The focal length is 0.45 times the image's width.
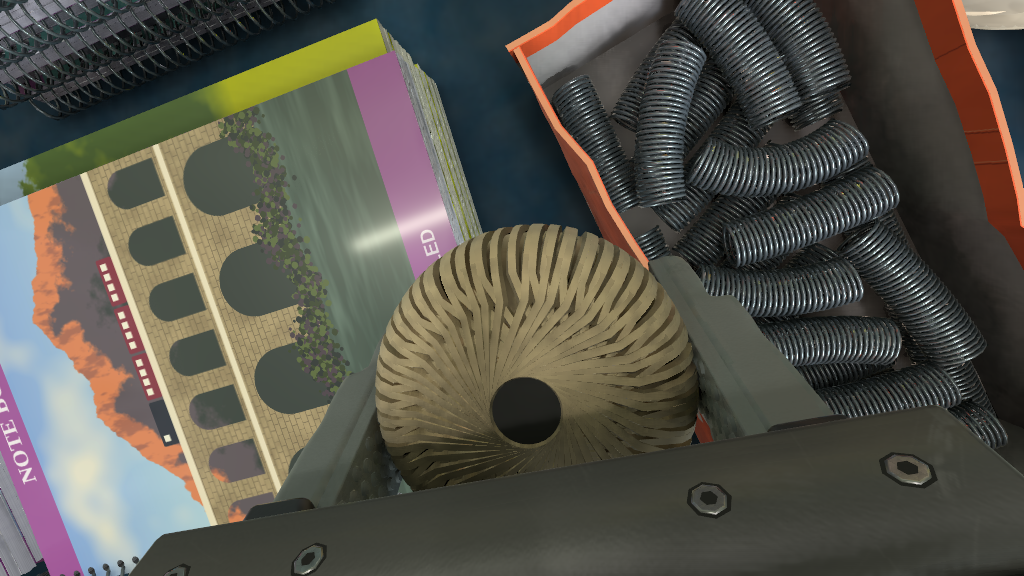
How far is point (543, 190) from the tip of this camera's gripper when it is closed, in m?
0.196

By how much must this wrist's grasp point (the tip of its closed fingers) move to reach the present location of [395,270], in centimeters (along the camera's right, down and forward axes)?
(-6.3, -1.7, 7.4)

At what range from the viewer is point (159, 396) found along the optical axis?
9.84 inches

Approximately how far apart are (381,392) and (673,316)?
2.48 inches

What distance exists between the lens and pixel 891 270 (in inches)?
11.12

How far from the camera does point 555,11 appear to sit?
31.9 centimetres

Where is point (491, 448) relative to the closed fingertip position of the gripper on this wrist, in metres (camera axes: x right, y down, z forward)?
(-0.012, 0.024, -0.055)

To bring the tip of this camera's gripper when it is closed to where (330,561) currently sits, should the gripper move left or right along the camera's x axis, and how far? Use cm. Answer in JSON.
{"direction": "left", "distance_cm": 3.1}

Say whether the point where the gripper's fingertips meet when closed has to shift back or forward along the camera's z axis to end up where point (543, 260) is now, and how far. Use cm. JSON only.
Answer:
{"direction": "back", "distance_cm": 5.9}

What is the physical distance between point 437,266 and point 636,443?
0.056m

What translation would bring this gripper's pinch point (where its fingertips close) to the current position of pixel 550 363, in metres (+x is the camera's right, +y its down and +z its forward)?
(0.000, 0.006, -0.059)

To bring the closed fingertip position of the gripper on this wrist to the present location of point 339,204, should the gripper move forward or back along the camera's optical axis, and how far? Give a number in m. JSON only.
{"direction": "forward", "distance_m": 0.074}

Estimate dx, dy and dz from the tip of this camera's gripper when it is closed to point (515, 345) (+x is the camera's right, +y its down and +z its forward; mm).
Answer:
(-7, 3, -58)

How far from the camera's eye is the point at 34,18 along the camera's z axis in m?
0.286

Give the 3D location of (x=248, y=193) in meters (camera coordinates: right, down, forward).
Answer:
(-0.128, -0.046, 0.231)

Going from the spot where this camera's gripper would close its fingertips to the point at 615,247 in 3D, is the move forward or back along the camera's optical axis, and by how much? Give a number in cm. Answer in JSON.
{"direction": "back", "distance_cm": 3.6}

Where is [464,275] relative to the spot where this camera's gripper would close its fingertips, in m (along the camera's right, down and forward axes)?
(-0.017, -0.011, -0.057)

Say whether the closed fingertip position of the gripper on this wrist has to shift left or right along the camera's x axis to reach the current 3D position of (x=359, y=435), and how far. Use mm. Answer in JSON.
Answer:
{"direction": "left", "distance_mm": 41}

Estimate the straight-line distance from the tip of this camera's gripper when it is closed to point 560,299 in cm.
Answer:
6.1

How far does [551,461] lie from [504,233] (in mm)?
50
